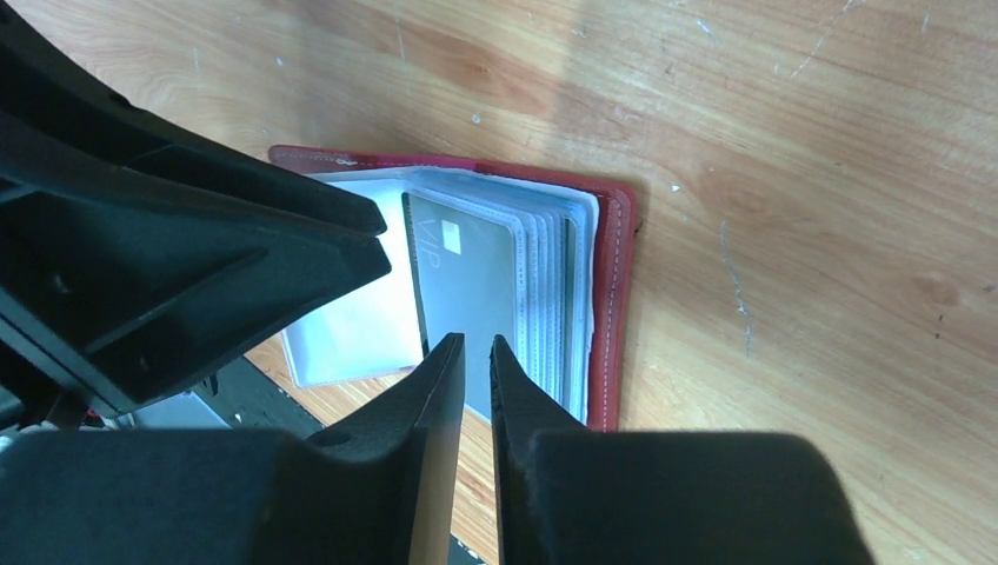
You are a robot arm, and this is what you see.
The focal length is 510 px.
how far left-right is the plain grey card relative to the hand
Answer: 0.005 m to the left
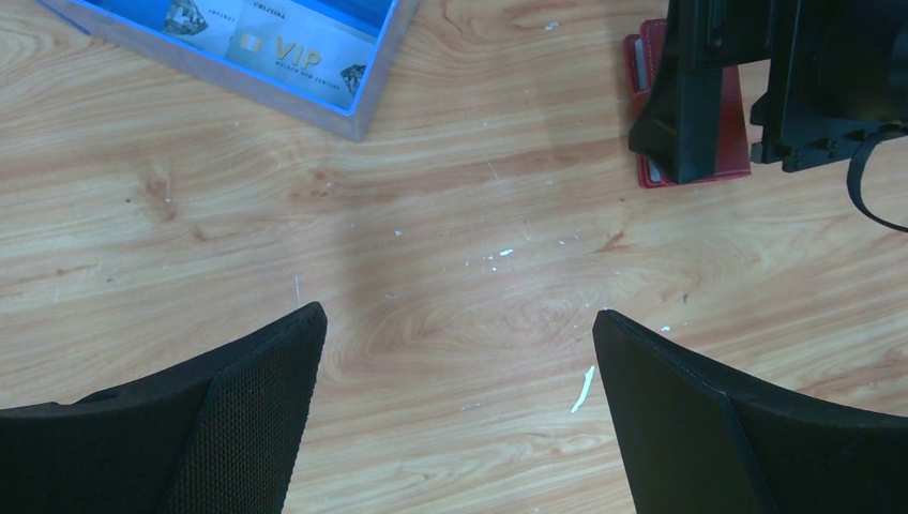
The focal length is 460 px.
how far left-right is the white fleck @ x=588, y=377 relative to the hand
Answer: 0.084 m to the right
